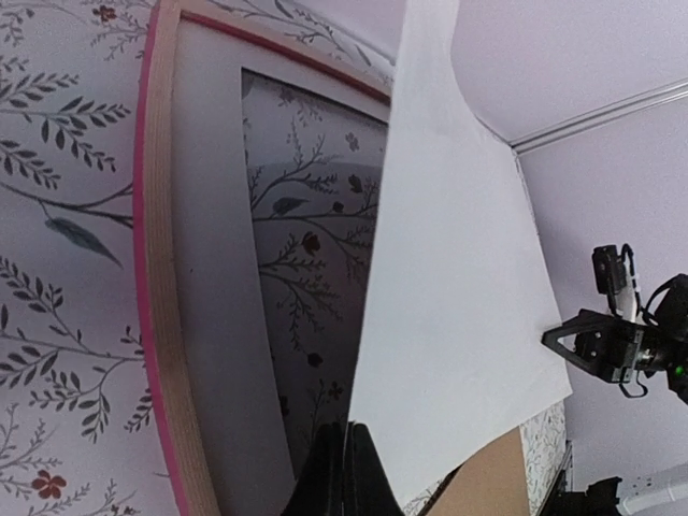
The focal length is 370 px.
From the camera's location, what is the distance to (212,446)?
15.6 centimetres

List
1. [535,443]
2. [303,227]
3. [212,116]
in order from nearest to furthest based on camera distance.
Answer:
[212,116]
[303,227]
[535,443]

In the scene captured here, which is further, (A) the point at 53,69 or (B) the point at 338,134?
(B) the point at 338,134

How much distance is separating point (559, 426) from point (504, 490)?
0.351 meters

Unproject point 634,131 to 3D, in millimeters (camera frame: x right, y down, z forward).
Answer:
(655, -270, 604)

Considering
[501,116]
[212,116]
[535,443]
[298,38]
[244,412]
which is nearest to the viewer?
[244,412]

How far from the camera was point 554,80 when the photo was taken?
512 millimetres

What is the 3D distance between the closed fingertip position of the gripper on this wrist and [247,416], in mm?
98

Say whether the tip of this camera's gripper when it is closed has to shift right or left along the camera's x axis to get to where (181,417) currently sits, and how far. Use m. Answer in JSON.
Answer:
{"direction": "left", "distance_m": 0.068}

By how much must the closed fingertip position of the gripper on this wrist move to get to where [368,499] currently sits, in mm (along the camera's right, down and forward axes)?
(5, -5, -35)

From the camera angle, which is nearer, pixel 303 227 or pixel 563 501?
pixel 303 227

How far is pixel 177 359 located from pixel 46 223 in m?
0.086

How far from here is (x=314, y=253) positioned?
0.238 metres

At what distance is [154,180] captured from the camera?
0.517 feet

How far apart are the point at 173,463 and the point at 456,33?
49.9 centimetres

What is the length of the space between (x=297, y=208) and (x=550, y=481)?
713 millimetres

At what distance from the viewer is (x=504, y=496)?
369mm

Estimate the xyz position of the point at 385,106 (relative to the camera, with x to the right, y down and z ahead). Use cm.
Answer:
(4.5, -14.7, 34.7)

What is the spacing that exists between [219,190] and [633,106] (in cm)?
86.4

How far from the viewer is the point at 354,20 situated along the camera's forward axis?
1.120ft

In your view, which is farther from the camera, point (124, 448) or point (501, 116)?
point (501, 116)

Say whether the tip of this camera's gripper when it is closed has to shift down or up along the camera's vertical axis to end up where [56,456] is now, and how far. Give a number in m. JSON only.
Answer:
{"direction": "down", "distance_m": 0.033}

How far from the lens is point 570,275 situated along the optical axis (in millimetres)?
718

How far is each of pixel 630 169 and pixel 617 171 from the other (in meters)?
0.032

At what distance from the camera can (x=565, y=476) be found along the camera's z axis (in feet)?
1.954

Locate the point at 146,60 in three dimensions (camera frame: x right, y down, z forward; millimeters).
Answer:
(-109, -108, 167)

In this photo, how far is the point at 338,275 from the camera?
24.9cm
